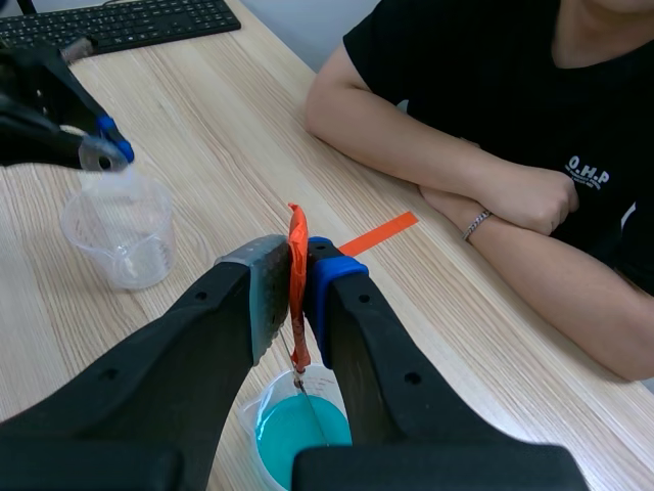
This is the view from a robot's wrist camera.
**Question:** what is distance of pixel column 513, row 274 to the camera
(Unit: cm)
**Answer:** 46.0 cm

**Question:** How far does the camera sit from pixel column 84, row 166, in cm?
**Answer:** 25.7 cm

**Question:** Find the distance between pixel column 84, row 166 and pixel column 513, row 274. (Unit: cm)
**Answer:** 43.0 cm

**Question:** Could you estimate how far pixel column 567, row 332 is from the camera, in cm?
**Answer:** 44.0 cm

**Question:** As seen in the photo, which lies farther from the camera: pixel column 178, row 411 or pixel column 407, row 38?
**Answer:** pixel column 407, row 38

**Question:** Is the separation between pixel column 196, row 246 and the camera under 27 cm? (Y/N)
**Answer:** N

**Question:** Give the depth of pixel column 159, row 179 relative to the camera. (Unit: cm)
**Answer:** 50.7 cm

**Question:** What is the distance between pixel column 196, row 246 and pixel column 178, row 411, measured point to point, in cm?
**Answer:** 40.6 cm

